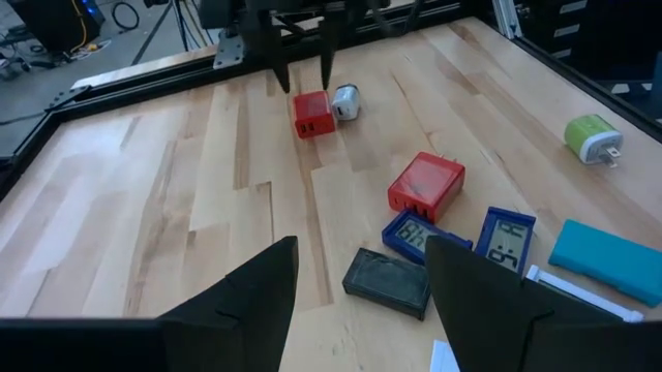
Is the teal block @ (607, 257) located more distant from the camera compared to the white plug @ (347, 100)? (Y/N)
N
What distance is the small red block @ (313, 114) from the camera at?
approx. 39.2 centimeters
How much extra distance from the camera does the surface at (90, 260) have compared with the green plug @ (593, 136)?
approx. 4.6 centimeters
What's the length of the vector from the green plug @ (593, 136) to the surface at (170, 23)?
approx. 462.2 centimeters
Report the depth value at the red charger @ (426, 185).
approx. 28.3 centimeters
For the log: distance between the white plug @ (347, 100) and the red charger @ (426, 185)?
approx. 16.5 centimeters
